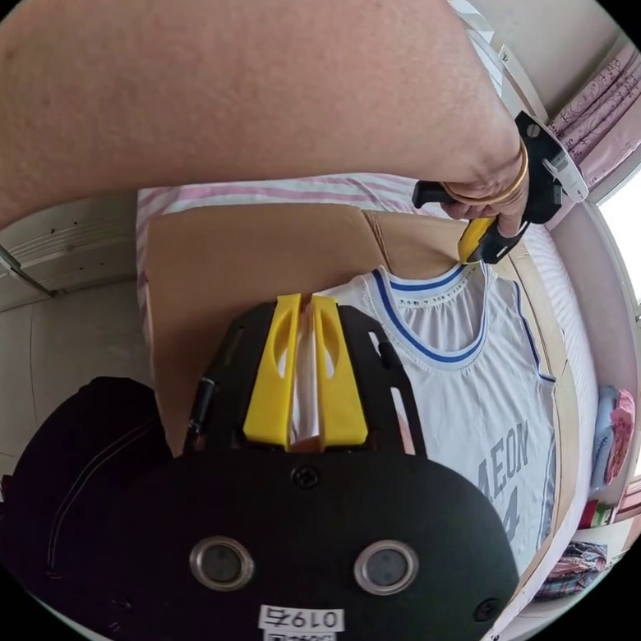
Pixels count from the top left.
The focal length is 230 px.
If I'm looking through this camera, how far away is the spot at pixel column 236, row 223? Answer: 23.1 centimeters
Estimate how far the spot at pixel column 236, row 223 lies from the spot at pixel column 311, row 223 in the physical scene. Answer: 9.2 centimeters
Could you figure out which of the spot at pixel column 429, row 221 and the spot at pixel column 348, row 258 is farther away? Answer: The spot at pixel column 429, row 221
